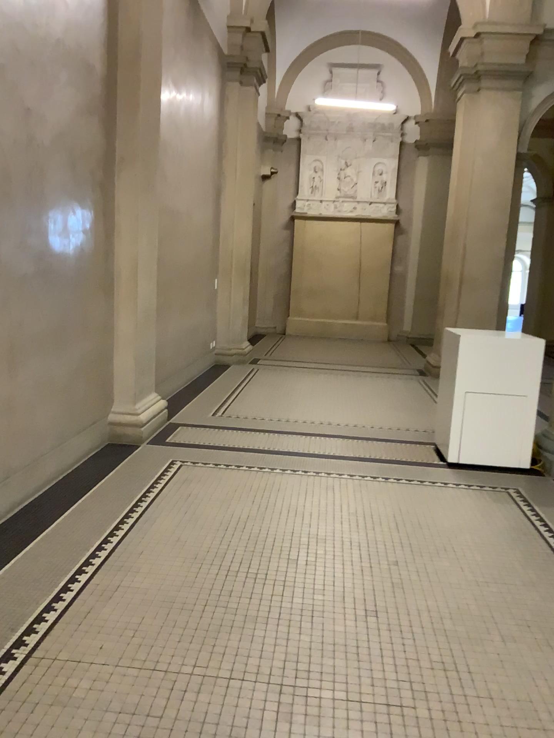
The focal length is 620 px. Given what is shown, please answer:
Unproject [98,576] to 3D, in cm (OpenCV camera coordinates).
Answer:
(-80, 93, 273)

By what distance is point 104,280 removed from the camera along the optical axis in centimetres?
452

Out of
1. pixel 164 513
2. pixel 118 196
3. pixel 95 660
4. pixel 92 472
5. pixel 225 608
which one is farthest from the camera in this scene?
pixel 118 196

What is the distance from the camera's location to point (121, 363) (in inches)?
190

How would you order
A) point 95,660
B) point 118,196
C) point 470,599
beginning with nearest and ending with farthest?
1. point 95,660
2. point 470,599
3. point 118,196

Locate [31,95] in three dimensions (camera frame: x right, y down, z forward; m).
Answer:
(-1.29, -1.43, 3.23)

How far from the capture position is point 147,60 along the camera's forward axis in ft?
15.1

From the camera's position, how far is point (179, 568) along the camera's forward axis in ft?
9.31

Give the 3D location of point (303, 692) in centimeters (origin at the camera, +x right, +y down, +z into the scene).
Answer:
(8, 108, 204)

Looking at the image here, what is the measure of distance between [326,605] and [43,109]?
293 centimetres

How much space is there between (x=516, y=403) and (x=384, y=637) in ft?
8.80

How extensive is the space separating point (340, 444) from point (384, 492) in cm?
92

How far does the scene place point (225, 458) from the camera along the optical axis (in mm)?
4477

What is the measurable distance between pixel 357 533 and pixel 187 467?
1.42 metres

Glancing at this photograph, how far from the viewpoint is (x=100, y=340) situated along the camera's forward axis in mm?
4547

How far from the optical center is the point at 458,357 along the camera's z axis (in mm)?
4582

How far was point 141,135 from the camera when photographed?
4.71 meters

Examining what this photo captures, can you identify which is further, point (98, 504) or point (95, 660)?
point (98, 504)

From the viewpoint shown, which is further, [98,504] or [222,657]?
[98,504]

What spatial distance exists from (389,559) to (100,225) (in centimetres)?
298

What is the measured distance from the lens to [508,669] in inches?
88.0

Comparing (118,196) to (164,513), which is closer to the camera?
(164,513)

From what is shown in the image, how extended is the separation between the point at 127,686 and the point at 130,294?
329 centimetres
